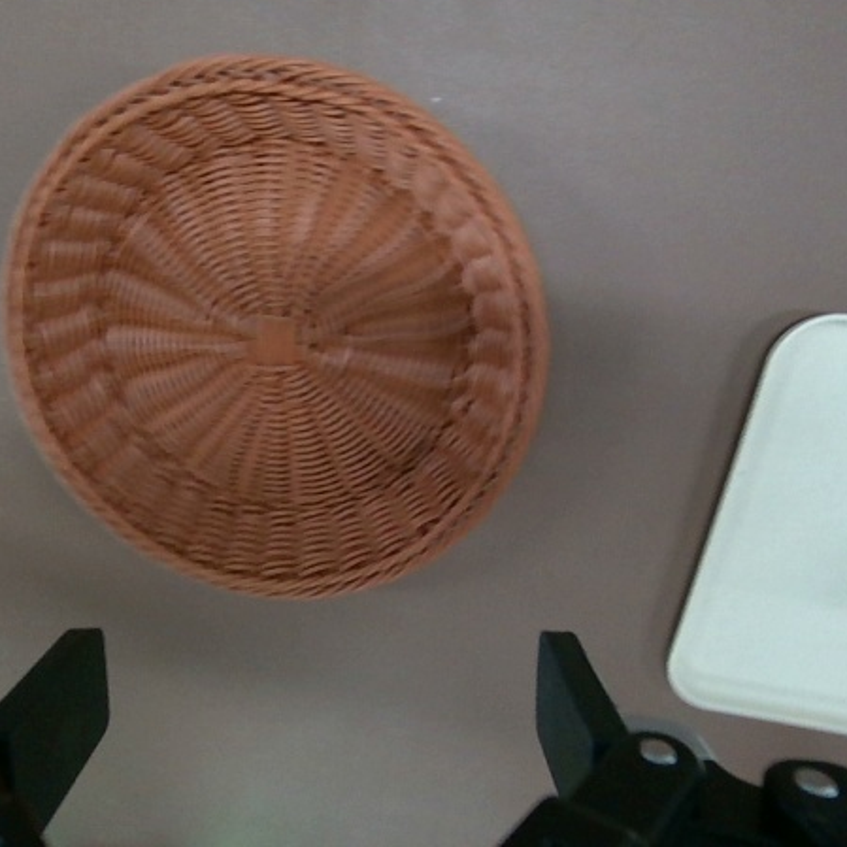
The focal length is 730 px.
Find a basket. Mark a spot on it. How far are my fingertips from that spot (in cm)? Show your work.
Where the fingertips would meet: at (328, 638), depth: about 16.3 cm
Basket: at (274, 308), depth: about 41.9 cm
Forward = object depth - fingertip depth = 41.9 - 16.3 = 25.6 cm
Right of the fingertips: about -5.0 cm
Down from the fingertips: about -10.7 cm
Distance = sqrt(forward^2 + right^2 + down^2) = sqrt(25.6^2 + (-5.0)^2 + (-10.7)^2) = 28.2 cm
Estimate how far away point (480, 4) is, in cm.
37.4
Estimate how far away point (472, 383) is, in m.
0.413
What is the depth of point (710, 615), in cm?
46.5
